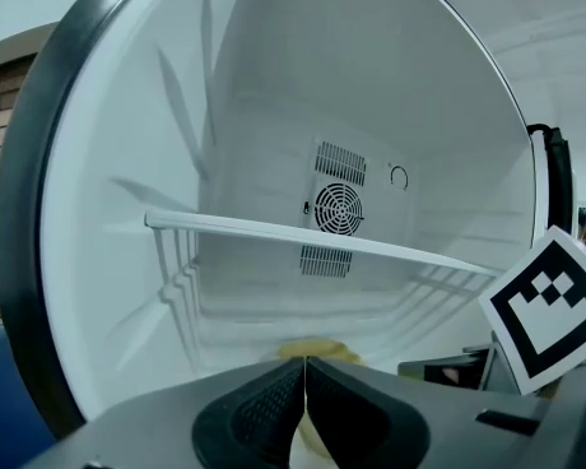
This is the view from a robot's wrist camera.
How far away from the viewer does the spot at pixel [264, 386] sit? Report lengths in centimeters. 6.5 centimeters.
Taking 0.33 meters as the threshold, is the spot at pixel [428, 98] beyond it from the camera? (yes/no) No.
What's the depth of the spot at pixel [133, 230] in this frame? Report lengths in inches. 2.1 inches.
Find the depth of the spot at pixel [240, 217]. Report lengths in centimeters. 24.3 centimeters.
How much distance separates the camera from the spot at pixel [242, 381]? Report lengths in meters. 0.069 meters.
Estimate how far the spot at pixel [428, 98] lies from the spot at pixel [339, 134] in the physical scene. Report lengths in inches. 5.3 inches.
